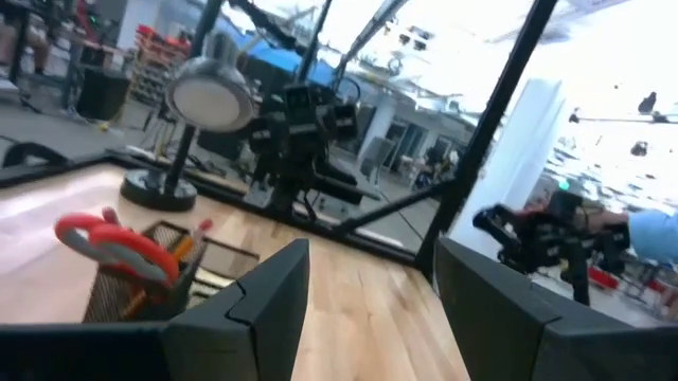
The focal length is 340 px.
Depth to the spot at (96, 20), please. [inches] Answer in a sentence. The distance between the lens and the spot at (96, 20) is 137.6in.
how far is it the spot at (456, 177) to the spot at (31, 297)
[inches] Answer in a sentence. In the real scene, the spot at (456, 177) and the spot at (31, 297) are separated by 28.7in, point to point.
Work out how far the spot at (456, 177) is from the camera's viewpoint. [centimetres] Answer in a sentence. From the viewpoint of this photo, the spot at (456, 177) is 77.9cm away.
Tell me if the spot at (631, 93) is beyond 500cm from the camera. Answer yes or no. No
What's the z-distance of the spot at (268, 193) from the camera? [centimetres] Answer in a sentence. The distance from the camera to the spot at (268, 193) is 82.0cm.
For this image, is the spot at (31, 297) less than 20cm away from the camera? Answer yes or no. No
